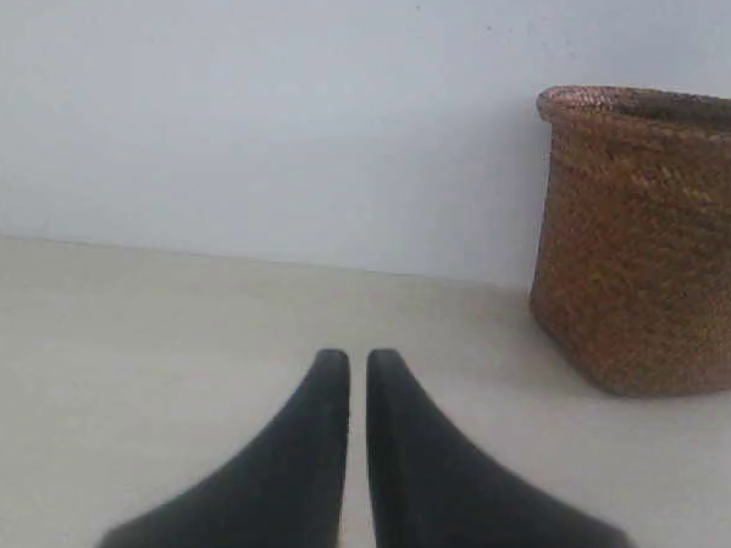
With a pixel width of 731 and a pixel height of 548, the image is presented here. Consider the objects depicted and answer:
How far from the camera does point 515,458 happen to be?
44.3 centimetres

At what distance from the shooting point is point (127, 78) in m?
0.593

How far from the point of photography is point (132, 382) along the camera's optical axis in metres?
0.473

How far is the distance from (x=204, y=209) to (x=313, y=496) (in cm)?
62.2

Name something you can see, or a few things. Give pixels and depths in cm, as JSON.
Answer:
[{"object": "basket", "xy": [647, 237], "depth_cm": 44.4}]

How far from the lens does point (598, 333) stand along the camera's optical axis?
50.1 centimetres

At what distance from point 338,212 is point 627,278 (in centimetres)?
30.4

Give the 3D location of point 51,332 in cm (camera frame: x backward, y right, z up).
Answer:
(-52.3, -27.0, -5.0)

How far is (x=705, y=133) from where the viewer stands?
396 millimetres

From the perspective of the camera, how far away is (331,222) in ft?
2.153

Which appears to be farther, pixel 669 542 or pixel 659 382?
pixel 659 382

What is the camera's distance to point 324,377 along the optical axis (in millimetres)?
100

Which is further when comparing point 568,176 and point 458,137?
point 458,137

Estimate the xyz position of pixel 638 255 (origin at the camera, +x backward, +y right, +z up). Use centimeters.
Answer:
(-45.3, 20.5, 1.4)

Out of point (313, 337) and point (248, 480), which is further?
point (313, 337)

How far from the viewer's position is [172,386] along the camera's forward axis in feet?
1.553

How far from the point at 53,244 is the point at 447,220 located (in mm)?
442

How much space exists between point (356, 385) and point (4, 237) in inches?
28.22
